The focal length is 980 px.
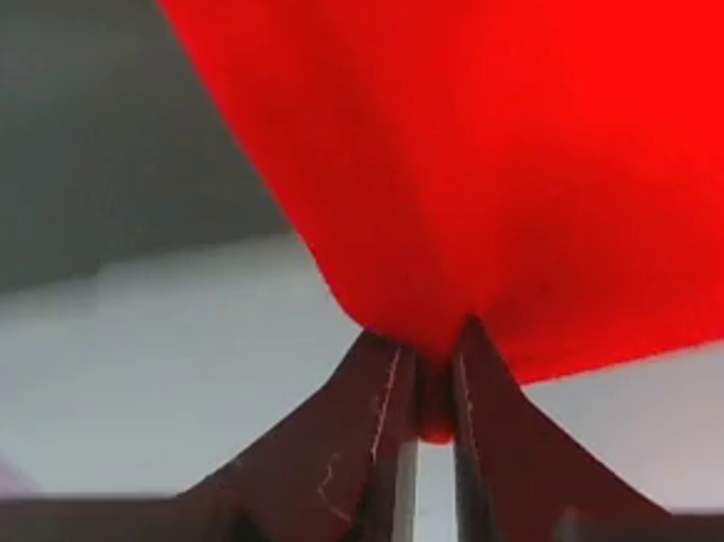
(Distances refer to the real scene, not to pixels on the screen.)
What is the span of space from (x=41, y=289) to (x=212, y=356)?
49 millimetres

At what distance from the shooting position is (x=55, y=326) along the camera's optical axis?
0.867ft

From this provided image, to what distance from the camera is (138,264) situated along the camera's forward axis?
24.2cm

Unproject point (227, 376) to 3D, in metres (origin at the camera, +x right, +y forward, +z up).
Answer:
(-0.038, 0.283, -0.030)

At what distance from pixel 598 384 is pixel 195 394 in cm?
11.7

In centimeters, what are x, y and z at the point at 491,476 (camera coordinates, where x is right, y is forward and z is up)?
(1.1, 8.4, -1.7)

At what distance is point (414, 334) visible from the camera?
0.143 m

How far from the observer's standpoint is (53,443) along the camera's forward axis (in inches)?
12.50

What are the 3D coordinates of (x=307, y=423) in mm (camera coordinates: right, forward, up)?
(-5, 98, -15)

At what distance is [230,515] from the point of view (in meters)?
0.041

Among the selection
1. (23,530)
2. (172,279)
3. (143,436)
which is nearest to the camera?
(23,530)

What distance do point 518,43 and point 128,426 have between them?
0.663 ft

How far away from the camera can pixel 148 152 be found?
210mm

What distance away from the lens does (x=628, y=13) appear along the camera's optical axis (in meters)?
0.146

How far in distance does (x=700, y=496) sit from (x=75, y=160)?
245mm

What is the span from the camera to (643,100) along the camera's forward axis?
0.153 m

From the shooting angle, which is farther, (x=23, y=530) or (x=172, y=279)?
(x=172, y=279)

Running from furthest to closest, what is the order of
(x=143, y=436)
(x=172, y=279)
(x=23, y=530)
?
1. (x=143, y=436)
2. (x=172, y=279)
3. (x=23, y=530)

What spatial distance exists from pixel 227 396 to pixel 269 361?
24mm

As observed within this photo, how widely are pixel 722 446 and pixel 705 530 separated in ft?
0.994

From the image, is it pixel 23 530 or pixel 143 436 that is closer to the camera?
pixel 23 530

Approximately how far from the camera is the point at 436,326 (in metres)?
0.145
